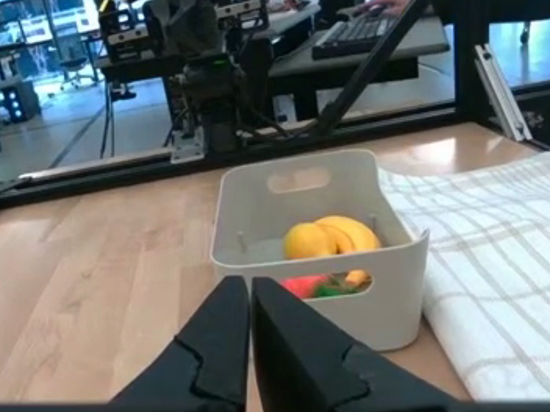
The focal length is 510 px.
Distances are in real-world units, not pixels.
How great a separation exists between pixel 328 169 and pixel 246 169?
0.251ft

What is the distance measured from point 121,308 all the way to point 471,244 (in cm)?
29.2

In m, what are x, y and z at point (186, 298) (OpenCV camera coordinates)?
(-0.077, 0.080, 0.429)

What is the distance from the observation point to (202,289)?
439 mm

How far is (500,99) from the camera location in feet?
2.301

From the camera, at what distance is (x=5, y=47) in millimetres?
4387

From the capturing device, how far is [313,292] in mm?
326

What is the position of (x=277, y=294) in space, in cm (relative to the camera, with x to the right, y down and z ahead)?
(0.0, 1.7, 9.6)

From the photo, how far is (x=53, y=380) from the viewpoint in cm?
34.9

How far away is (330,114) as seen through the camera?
742 mm

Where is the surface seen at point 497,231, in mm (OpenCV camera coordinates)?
(173, 21, 425)

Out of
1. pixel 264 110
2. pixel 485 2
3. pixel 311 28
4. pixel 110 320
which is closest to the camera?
pixel 110 320

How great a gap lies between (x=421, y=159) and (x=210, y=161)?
0.933 feet

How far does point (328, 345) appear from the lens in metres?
0.075

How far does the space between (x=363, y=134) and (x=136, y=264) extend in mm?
400

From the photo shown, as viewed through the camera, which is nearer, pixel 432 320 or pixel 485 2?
pixel 432 320

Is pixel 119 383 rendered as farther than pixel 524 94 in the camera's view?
No

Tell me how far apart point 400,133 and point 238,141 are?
23.4 cm

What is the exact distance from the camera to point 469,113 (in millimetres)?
756

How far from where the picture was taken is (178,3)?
517 mm

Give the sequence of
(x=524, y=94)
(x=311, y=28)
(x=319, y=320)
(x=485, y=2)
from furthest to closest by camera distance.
(x=311, y=28) > (x=524, y=94) > (x=485, y=2) > (x=319, y=320)

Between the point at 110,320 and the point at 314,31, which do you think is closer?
the point at 110,320

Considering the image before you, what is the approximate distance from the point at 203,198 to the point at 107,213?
0.129 metres
